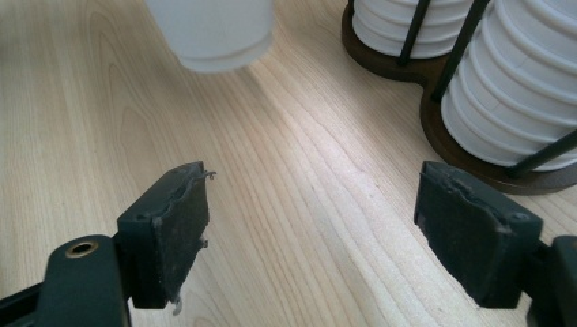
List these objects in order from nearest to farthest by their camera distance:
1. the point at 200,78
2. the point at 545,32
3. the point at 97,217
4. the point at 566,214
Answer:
1. the point at 545,32
2. the point at 566,214
3. the point at 97,217
4. the point at 200,78

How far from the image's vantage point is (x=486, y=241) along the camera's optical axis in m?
0.067

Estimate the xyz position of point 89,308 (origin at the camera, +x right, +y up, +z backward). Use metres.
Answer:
(-0.034, -0.025, -0.049)

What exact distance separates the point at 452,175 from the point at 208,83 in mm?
203

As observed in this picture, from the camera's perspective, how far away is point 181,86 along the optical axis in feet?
0.797

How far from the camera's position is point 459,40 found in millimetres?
157

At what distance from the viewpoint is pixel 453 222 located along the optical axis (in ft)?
0.257

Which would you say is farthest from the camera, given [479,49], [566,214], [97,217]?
[97,217]

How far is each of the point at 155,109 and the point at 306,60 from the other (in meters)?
0.127

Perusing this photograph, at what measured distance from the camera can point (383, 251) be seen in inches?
6.61

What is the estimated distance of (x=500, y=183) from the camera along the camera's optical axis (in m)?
0.168

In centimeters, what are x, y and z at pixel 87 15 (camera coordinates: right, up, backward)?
(-20.7, 15.2, -30.3)

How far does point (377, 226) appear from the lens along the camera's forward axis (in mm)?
174

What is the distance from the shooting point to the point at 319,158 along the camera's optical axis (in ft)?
0.653

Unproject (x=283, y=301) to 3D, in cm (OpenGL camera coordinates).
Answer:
(-0.2, -7.6, -16.2)

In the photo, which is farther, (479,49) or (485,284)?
(479,49)

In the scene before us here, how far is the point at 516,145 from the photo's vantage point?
0.149 m

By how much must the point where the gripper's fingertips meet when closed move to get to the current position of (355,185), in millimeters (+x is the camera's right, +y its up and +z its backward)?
(34, -8, -75)

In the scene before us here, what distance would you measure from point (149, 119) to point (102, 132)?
0.124ft

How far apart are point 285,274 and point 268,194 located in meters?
0.050

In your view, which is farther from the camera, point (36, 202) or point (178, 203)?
point (36, 202)

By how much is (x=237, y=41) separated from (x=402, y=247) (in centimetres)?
15.2

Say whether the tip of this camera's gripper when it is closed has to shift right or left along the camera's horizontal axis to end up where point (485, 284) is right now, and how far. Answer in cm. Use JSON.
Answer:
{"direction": "right", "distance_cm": 3.7}

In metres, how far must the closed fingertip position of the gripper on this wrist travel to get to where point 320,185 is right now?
0.079

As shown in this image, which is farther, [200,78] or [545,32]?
[200,78]

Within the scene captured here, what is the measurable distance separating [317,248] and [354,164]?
0.060 m

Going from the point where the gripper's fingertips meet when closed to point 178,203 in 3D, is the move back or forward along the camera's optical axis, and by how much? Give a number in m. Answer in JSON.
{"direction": "back", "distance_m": 0.037}
